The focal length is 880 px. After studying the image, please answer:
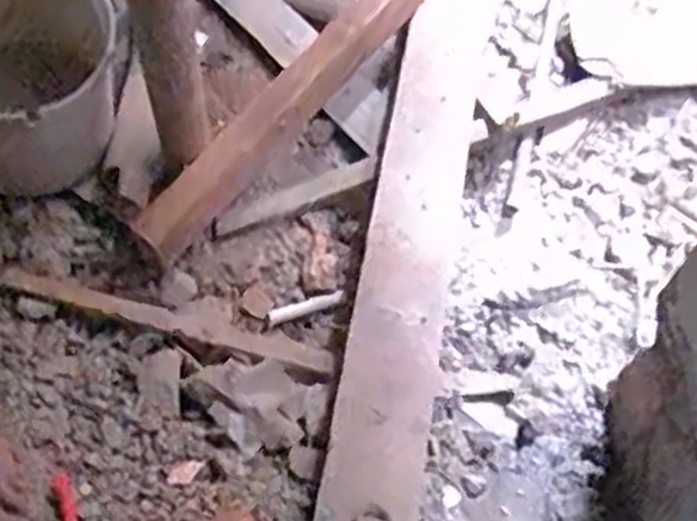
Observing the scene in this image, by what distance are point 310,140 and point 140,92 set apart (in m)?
0.295

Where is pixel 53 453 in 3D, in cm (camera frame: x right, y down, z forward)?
(-36.3, 23.7, 105.1)

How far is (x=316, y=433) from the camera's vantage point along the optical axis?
110.1cm

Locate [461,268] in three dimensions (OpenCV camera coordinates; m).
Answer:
(0.164, 0.013, 1.296)

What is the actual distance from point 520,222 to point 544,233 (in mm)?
39

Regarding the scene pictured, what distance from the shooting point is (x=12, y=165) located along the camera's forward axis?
4.019 ft

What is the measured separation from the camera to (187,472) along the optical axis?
1.068m

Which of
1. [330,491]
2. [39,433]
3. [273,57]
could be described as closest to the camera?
[330,491]

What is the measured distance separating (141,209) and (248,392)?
1.003 feet

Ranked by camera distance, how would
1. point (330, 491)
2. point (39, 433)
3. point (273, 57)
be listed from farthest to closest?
1. point (273, 57)
2. point (39, 433)
3. point (330, 491)

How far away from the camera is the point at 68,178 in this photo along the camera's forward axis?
4.021 feet

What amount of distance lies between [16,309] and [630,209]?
860mm

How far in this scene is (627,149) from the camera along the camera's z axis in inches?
52.06

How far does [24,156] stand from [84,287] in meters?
0.209

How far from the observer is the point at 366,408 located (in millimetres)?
1015

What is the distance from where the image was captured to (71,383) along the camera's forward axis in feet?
3.642

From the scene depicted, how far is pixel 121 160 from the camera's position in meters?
1.204

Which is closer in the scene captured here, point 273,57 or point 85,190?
point 85,190

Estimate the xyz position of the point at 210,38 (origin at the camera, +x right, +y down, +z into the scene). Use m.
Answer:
(-0.228, -0.365, 1.470)

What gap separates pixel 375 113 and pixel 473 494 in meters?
0.615

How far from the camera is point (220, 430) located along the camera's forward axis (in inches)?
42.89

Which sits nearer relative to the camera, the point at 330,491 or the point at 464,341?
the point at 330,491
